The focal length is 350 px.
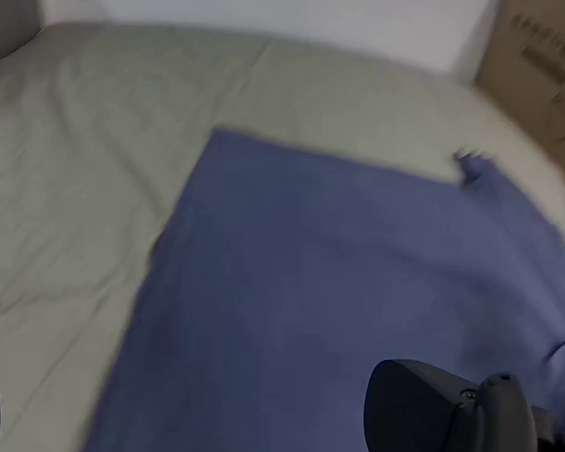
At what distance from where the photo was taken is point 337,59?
88.8 cm

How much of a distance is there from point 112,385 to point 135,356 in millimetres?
30

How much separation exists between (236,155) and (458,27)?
1.05 m

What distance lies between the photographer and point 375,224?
432 millimetres

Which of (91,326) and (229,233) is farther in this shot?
(229,233)

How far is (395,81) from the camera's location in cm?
86.6

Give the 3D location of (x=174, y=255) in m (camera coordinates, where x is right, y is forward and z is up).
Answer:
(-0.102, 0.326, -0.030)

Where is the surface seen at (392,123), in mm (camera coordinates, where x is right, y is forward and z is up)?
(221, 659, 190)

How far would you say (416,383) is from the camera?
0.259ft

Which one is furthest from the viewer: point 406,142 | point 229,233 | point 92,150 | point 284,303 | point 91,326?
point 406,142

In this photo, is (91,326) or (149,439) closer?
(149,439)

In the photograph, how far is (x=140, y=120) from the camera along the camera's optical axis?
1.574ft

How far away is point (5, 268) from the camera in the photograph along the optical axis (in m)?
0.26

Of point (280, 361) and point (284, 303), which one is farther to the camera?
point (284, 303)

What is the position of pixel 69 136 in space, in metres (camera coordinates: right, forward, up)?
(-0.294, 0.420, 0.126)

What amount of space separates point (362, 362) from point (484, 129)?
2.455 feet

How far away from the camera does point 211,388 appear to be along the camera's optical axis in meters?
0.25

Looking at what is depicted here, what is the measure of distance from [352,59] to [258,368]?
900 millimetres

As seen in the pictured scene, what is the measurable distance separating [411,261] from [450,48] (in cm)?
102.6

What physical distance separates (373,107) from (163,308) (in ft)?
1.93

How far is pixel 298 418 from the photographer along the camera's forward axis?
0.25 metres

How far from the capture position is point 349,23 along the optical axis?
991 millimetres

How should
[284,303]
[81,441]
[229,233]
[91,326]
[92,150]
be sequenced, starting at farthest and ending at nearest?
[92,150]
[229,233]
[284,303]
[91,326]
[81,441]
